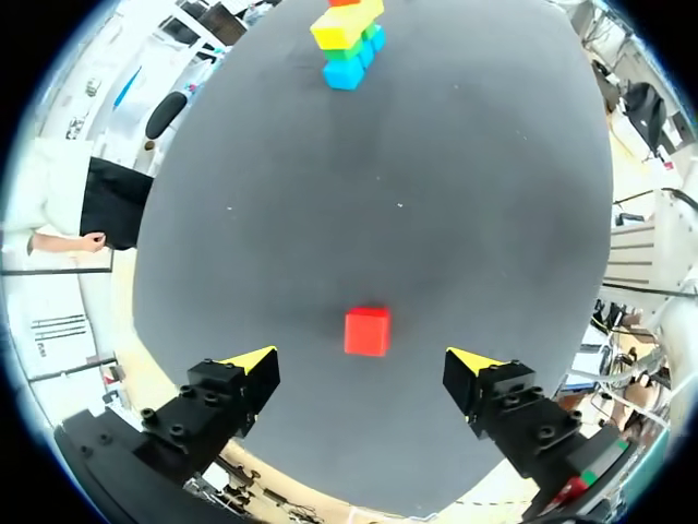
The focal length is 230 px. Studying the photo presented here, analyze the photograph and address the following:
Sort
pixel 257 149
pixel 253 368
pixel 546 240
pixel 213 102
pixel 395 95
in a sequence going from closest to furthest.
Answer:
pixel 253 368 < pixel 546 240 < pixel 395 95 < pixel 257 149 < pixel 213 102

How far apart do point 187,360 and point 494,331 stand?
39.4cm

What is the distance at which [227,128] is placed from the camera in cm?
23.5

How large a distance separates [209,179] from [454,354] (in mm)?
319

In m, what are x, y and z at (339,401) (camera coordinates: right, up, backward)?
(-0.020, -0.133, -0.199)

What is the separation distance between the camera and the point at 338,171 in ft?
0.653

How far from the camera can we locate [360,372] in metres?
0.195

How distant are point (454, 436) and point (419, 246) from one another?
0.197 m

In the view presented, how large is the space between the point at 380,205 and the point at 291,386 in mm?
200

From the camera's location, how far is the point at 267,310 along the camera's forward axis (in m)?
0.215

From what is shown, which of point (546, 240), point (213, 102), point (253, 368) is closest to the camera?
point (253, 368)

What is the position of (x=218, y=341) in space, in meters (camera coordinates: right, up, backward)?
(-0.173, -0.091, -0.232)

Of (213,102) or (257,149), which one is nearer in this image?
(257,149)

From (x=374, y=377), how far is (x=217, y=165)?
0.308 metres

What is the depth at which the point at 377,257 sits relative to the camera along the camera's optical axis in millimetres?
191

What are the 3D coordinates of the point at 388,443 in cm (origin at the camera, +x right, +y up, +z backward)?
(3.1, -18.6, -18.8)

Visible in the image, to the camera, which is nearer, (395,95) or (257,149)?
(395,95)

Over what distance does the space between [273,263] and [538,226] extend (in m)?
0.254

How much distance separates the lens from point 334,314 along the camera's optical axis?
20.0 centimetres

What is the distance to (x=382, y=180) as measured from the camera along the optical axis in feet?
0.623

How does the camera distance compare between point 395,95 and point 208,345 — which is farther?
point 208,345

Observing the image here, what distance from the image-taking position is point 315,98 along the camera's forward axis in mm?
205

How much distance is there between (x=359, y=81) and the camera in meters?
0.191
